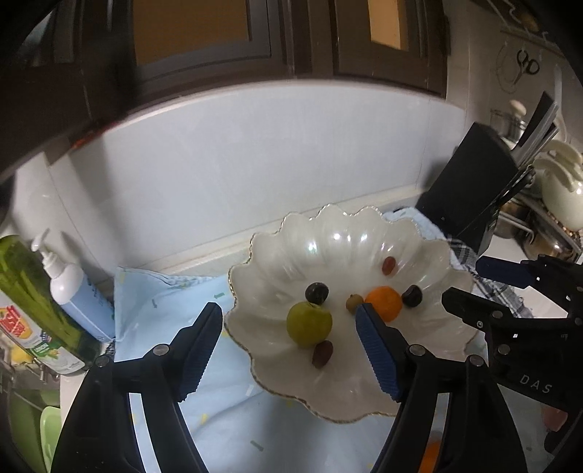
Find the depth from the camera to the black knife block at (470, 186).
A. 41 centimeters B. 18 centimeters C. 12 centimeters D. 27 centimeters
D
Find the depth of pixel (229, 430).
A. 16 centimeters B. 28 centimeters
A
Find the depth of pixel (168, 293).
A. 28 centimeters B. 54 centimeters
A
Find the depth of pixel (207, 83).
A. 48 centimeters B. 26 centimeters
B
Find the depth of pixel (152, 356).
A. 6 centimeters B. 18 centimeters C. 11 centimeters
A
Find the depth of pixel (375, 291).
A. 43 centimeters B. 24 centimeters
B
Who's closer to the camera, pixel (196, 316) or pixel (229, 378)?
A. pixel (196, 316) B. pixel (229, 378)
B
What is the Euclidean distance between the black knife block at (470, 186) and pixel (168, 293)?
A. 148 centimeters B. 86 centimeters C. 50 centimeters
C
